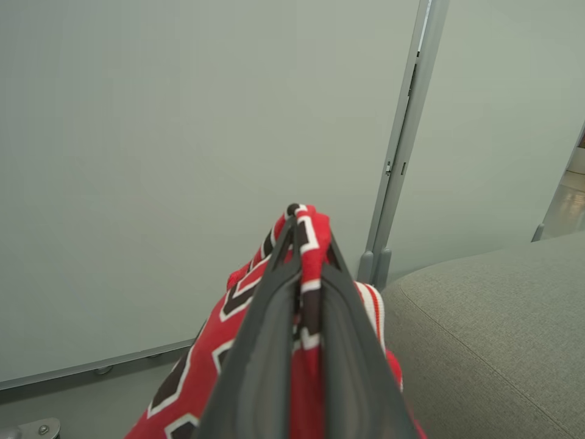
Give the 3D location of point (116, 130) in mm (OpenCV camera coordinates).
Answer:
(-273, -139, 456)

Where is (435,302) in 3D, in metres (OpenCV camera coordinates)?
(0.239, 0.139, 0.494)

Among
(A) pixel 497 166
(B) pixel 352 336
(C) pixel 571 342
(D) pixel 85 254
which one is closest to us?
(B) pixel 352 336

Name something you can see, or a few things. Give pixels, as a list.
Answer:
- jersey (223,341)

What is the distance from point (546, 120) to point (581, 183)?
12.774 ft

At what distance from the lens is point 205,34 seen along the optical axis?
45.4 cm

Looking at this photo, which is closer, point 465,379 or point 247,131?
point 465,379

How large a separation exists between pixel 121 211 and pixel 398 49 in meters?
0.65

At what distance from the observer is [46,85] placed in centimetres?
39.5

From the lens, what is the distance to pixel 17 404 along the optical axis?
0.57 metres

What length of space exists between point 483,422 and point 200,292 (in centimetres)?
53.4

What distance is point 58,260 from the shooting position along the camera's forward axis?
496mm

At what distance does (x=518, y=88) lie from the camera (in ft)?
2.78

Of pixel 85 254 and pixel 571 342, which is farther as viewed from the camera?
pixel 85 254

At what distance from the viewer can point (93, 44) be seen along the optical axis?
0.40 meters

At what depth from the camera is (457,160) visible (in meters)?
0.85

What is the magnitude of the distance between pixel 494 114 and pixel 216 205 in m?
0.84

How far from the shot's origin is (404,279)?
0.58m
